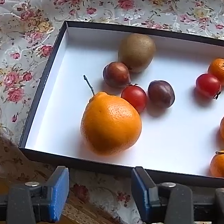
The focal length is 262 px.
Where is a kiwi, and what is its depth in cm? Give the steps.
Location: (136, 52)
Edge pixels: (121, 40), (150, 62)
Size in the image = √((150 − 121)² + (62 − 40)²) = 36 px
Real size ≈ 5.0 cm
Depth = focal length × real size / size in the image = 262 × 5.0 / 36 = 36.4 cm
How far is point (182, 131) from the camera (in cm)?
31.6
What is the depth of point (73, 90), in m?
0.355
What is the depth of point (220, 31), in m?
0.412
